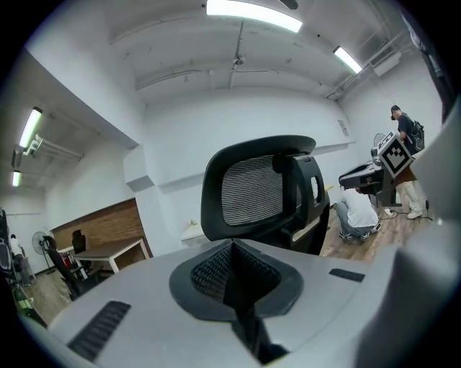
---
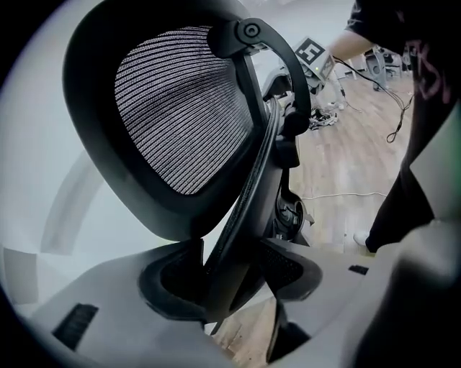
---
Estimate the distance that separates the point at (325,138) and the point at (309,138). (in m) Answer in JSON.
{"answer_m": 0.23}
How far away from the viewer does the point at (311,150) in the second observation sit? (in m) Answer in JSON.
{"answer_m": 1.16}
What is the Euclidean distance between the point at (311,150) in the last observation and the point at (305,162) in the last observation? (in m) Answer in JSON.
{"answer_m": 0.22}
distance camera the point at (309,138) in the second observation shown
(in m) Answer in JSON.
{"answer_m": 1.30}
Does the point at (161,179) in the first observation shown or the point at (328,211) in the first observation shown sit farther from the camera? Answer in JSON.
{"answer": "point at (161,179) in the first observation shown"}
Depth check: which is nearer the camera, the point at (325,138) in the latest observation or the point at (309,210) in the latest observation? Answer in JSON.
{"answer": "point at (309,210) in the latest observation"}
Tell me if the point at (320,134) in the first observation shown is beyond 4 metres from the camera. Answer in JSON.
{"answer": false}
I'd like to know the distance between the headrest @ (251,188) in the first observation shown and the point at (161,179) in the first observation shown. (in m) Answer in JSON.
{"answer_m": 1.70}
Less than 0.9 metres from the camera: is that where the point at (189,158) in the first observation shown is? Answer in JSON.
{"answer": false}
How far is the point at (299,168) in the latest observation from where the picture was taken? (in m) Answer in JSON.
{"answer_m": 1.16}
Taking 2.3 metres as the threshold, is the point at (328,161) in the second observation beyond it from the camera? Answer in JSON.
{"answer": false}
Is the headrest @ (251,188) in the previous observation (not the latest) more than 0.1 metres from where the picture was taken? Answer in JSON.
{"answer": true}
